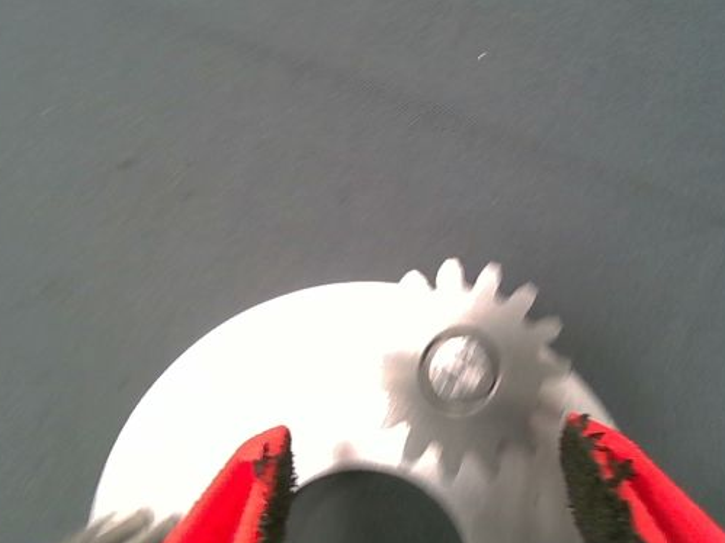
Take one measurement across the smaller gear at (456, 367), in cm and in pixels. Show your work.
Physical size ≈ 3.5 cm
Edges: (392, 355), (543, 384)
Size in the image = sqrt((543 - 392)^2 + (384 - 355)^2) = 154 px
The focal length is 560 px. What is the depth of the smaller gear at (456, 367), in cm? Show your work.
Distance from the camera = focal length * physical size / size in the image = 560 * 3.5 / 154 = 12.7 cm
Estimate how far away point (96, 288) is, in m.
0.15
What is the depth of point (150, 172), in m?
0.15
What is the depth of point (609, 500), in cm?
7.5
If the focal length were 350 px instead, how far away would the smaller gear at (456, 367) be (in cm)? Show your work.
Distance from the camera = focal length * physical size / size in the image = 350 * 3.5 / 154 = 8.0 cm
